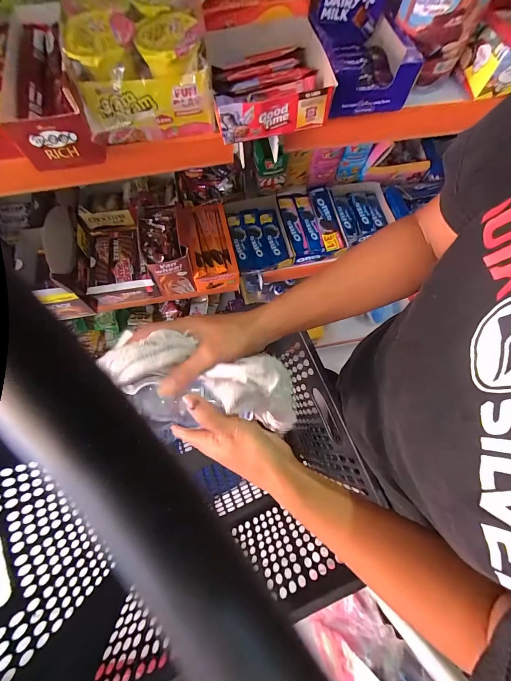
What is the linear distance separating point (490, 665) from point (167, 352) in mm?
297

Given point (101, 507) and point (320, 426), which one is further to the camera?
point (101, 507)

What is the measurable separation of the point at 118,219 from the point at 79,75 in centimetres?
43.3

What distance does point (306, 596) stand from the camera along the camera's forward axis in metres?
0.432

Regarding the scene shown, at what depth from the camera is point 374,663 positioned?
16.90 inches

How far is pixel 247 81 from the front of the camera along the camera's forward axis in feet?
1.199

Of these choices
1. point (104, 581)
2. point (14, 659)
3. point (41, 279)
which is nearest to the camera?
point (14, 659)

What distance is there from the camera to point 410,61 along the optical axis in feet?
1.153

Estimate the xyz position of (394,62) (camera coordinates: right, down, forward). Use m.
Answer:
(0.207, -0.416, 0.439)

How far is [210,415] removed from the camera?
0.283 metres

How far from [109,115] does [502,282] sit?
41.3 centimetres

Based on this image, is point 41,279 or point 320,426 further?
point 41,279

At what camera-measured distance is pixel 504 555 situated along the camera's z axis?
14.1cm

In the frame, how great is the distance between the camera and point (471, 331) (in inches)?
7.82

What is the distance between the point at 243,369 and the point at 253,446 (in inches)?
2.94

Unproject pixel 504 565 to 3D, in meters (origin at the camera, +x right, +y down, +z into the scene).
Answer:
(0.112, 0.101, 0.141)

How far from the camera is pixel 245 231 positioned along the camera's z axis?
0.775 m

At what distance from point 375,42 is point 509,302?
0.466m

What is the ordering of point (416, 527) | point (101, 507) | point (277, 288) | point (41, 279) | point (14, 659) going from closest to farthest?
1. point (416, 527)
2. point (14, 659)
3. point (101, 507)
4. point (41, 279)
5. point (277, 288)

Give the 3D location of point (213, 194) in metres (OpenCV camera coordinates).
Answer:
(-0.107, -0.368, 0.744)

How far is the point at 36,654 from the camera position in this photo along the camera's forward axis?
432 mm

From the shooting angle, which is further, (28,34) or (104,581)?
(104,581)

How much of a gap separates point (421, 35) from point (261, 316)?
40.4cm
